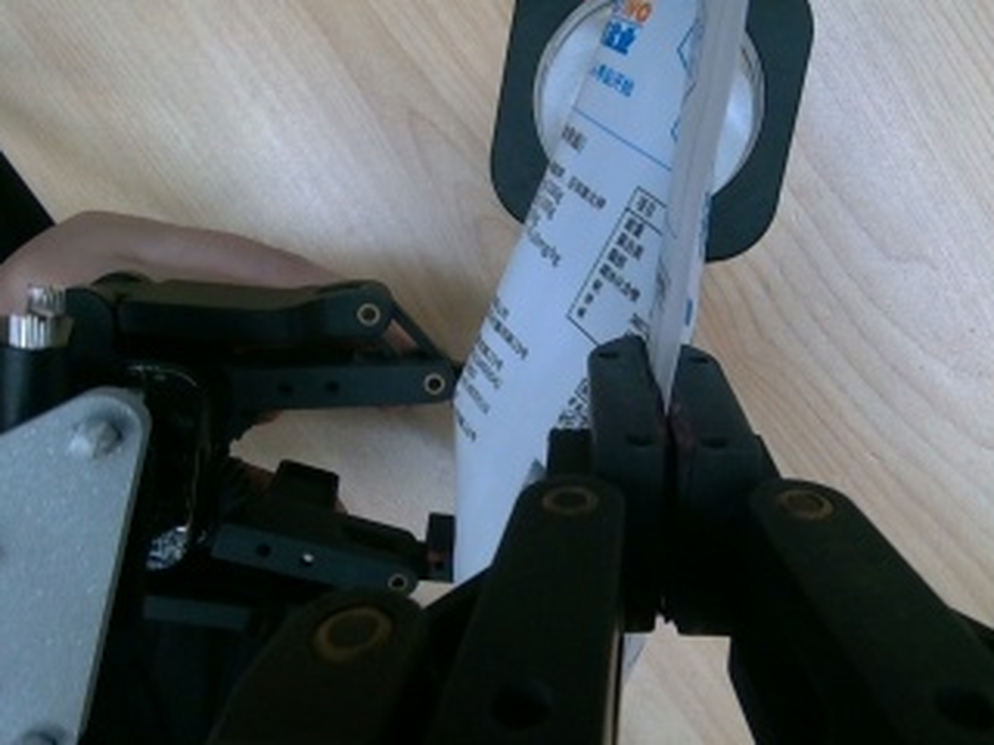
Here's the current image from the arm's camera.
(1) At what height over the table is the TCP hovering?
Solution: I'd estimate 143 mm.
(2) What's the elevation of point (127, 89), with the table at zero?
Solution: Its height is 0 mm.
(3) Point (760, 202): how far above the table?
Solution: Its height is 81 mm.
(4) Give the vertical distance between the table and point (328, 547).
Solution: Its height is 100 mm.
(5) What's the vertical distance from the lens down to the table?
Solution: The camera is at 254 mm.
